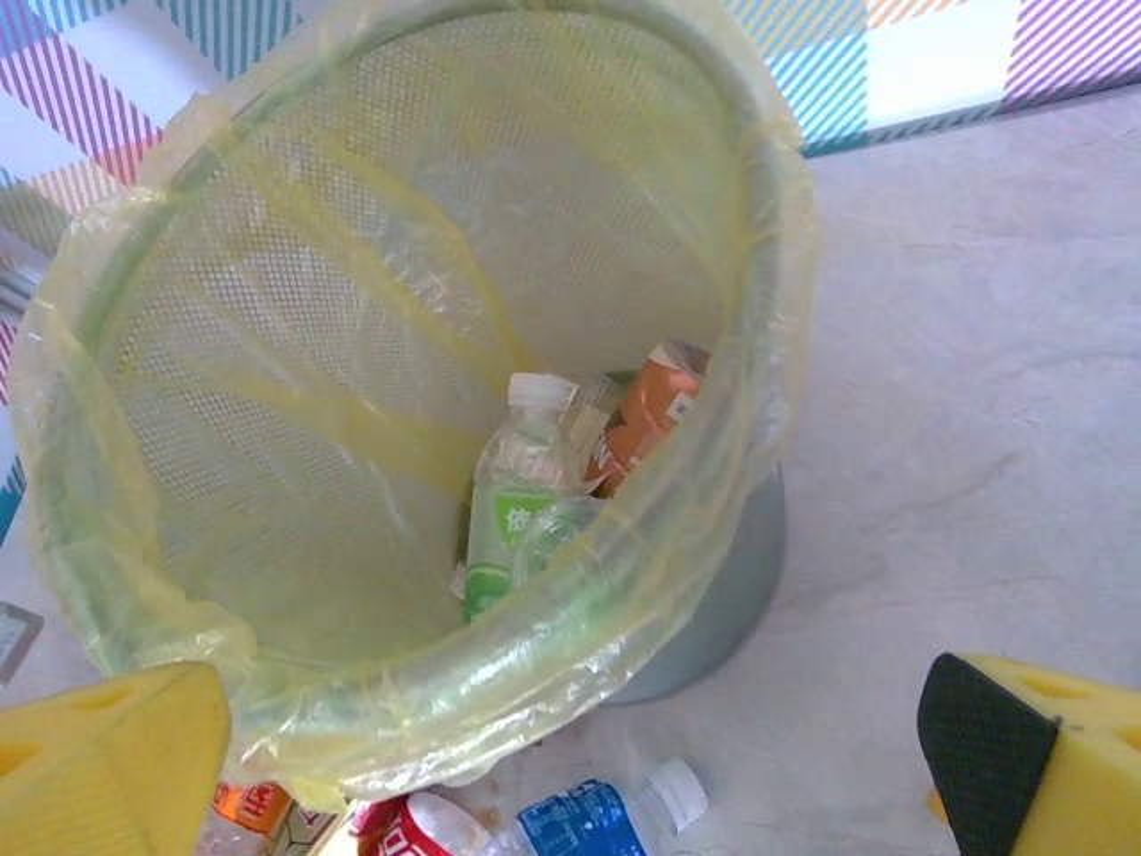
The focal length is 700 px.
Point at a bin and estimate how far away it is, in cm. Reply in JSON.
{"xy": [767, 321], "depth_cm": 15.9}
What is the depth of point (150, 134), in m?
0.565
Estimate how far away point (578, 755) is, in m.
0.405
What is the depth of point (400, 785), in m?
0.189
